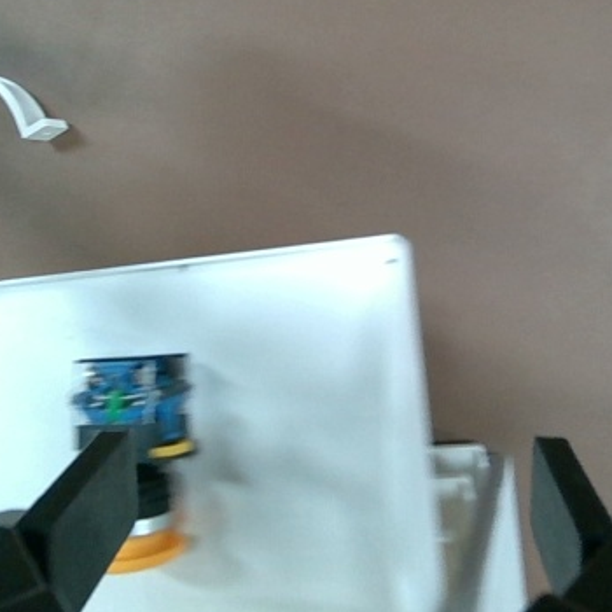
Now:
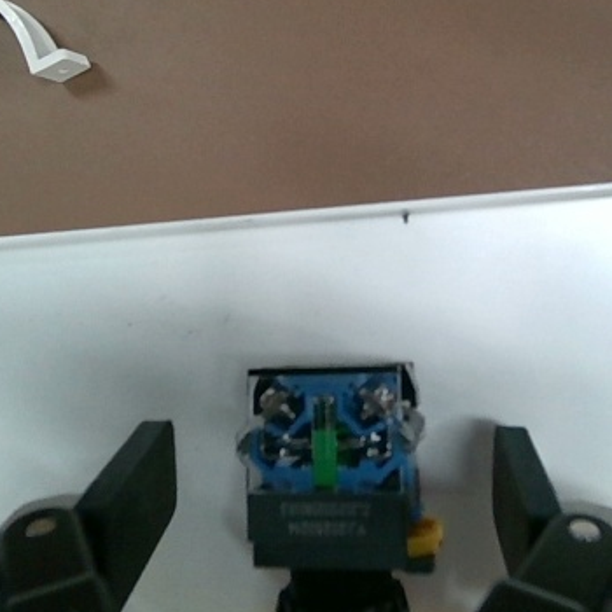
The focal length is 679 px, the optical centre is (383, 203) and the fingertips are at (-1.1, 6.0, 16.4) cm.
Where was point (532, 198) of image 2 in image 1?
[250, 256]
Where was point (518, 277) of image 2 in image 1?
[248, 307]
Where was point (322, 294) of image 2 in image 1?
[144, 318]
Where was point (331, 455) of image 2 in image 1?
[116, 404]
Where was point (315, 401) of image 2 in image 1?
[111, 376]
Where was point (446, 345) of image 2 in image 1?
[208, 342]
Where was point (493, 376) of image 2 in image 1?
[231, 359]
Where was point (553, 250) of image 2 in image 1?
[266, 291]
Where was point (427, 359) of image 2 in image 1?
[198, 350]
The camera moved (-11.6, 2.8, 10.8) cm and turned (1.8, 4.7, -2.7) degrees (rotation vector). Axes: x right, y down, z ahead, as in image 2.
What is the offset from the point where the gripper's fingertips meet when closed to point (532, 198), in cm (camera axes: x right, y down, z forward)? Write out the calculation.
In image 1: (250, 256)
Lens distortion: small
Corrected for the turn = (250, 256) rotated by (-1.8, -4.7, 2.7) degrees = (188, 271)
Disparity in x = 188 - 532 = -344 px
Pixels from centre = 188 - 383 = -195 px
Depth = (focal length * move right - pixels from centre * move ahead) / disparity = (679 * (-11.6) - (-195) * 10.8) / (-344) = (-7876.4 - (-2106)) / (-344) = -5770.4 / (-344) = 16.8 cm
Right of the camera = (x - centre x) * depth / focal length = (532 - 383) * 16.8 / 679 = 3.7 cm
Down from the camera = (y - centre y) * depth / focal length = (198 - 203) * 16.8 / 679 = -0.1 cm
Offset = (right, down, depth) - fingertips = (3.7, -0.1, 16.8) - (-1.1, 6.0, 16.4) = (4.8, -6.1, 0.4) cm
Between the fingers? no
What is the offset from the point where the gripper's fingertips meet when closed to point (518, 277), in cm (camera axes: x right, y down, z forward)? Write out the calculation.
In image 1: (248, 307)
Lens distortion: small
Corrected for the turn = (248, 307) rotated by (-1.8, -4.7, 2.7) degrees = (183, 323)
Disparity in x = 183 - 518 = -335 px
Pixels from centre = 183 - 383 = -200 px
Depth = (focal length * move right - pixels from centre * move ahead) / disparity = (679 * (-11.6) - (-200) * 10.8) / (-335) = (-7876.4 - (-2160)) / (-335) = -5716.4 / (-335) = 17.1 cm
Right of the camera = (x - centre x) * depth / focal length = (518 - 383) * 17.1 / 679 = 3.4 cm
Down from the camera = (y - centre y) * depth / focal length = (277 - 203) * 17.1 / 679 = 1.9 cm
Offset = (right, down, depth) - fingertips = (3.4, 1.9, 17.1) - (-1.1, 6.0, 16.4) = (4.5, -4.1, 0.7) cm
Between the fingers? no
